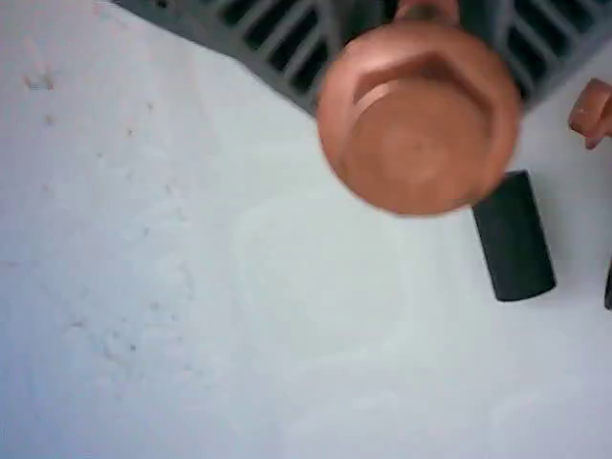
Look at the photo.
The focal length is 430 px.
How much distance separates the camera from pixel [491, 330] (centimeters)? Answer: 27.6 centimeters.
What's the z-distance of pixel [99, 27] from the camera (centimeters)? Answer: 25.5 centimeters from the camera.
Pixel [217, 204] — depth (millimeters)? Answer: Close to 257 millimeters.
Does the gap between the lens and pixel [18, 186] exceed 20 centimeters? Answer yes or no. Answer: Yes
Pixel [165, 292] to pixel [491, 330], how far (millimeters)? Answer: I get 201 millimeters.
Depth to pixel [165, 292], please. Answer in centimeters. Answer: 24.7 centimeters.
